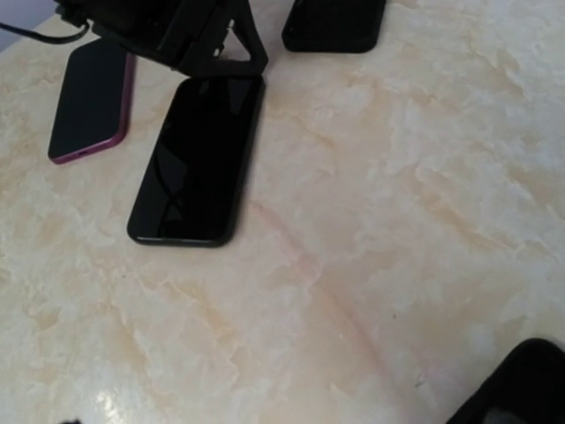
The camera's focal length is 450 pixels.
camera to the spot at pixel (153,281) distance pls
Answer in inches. About 10.6 in from the camera.
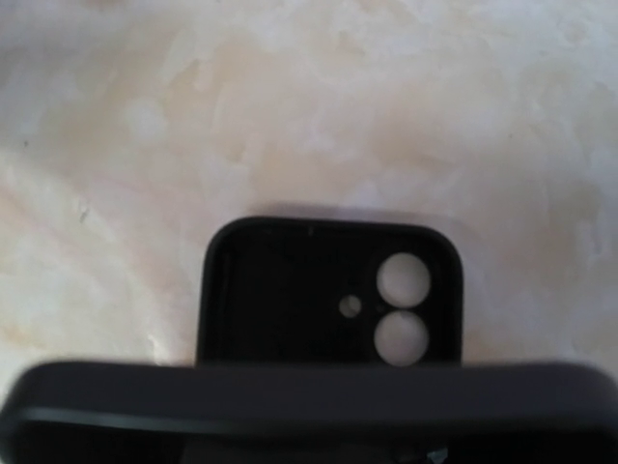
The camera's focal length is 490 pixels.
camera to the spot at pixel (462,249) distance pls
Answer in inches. About 5.9 in from the camera.
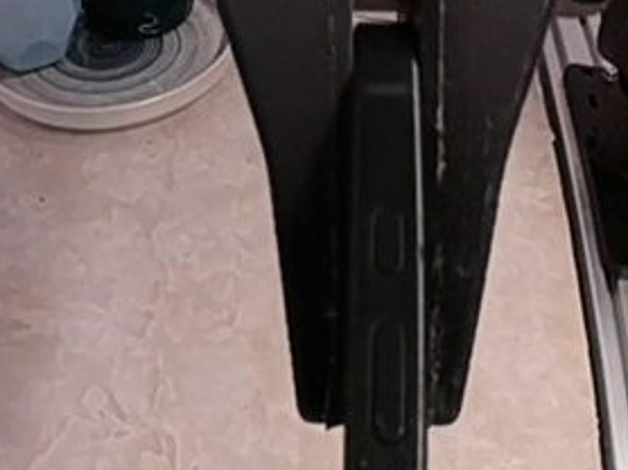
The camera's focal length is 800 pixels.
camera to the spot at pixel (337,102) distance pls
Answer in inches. About 3.6 in from the camera.
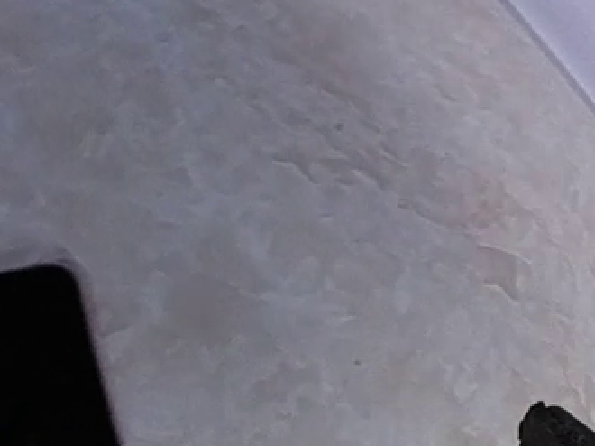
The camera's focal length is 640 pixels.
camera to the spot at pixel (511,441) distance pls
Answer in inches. About 13.8 in from the camera.
